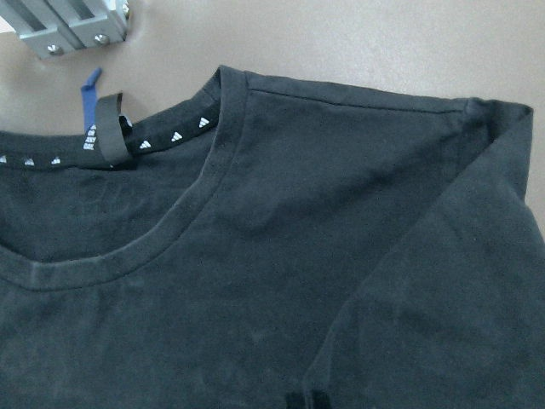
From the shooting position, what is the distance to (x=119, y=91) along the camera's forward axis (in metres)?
0.261

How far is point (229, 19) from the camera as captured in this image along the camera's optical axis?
0.267 meters

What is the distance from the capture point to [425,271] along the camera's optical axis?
207 mm

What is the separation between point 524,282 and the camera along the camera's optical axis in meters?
0.199

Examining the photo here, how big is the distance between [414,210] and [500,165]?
0.052 meters

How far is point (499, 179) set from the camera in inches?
8.35

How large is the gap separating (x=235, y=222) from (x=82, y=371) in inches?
4.50

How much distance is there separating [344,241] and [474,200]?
0.073 meters

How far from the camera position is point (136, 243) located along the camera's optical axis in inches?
8.88

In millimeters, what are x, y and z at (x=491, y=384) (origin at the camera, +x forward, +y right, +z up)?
(189, 105, -88)

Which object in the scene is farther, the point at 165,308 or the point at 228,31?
the point at 228,31

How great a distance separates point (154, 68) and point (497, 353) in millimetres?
259

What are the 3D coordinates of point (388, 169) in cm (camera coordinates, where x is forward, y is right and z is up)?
(22.4, 6.5, 1.9)

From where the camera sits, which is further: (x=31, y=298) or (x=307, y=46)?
(x=307, y=46)

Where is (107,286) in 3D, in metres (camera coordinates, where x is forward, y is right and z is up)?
(0.221, -0.093, -0.047)

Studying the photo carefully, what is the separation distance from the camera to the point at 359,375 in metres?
0.198

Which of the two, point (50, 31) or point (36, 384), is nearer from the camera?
point (36, 384)

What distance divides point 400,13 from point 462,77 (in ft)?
0.197

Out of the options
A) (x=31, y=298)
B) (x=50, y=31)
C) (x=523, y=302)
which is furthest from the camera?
(x=50, y=31)

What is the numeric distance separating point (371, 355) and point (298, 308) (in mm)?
43

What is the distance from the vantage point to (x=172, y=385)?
0.206 meters

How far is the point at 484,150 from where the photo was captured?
21.7cm

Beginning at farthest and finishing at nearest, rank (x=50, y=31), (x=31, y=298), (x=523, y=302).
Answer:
(x=50, y=31), (x=31, y=298), (x=523, y=302)
